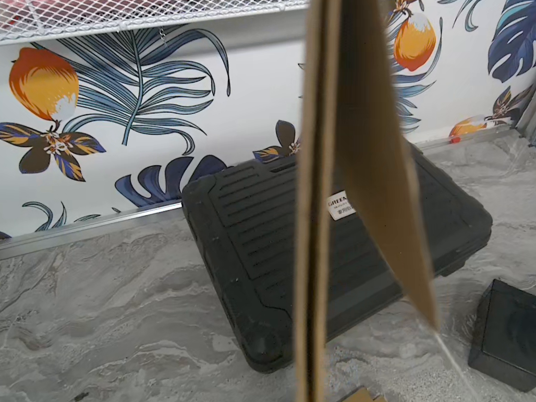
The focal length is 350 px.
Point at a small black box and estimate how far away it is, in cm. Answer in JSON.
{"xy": [509, 349], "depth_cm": 40.0}
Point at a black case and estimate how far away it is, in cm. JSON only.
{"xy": [241, 201], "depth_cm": 47.5}
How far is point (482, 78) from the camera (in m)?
0.640
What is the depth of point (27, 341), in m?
0.427
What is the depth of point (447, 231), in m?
0.458
